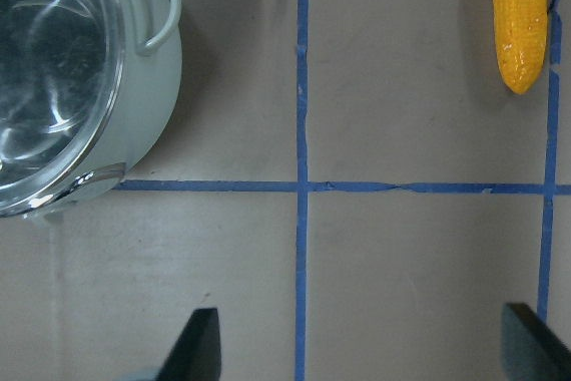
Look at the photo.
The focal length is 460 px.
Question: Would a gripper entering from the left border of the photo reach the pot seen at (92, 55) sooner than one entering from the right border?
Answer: Yes.

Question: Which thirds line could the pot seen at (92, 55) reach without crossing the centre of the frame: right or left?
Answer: Left.

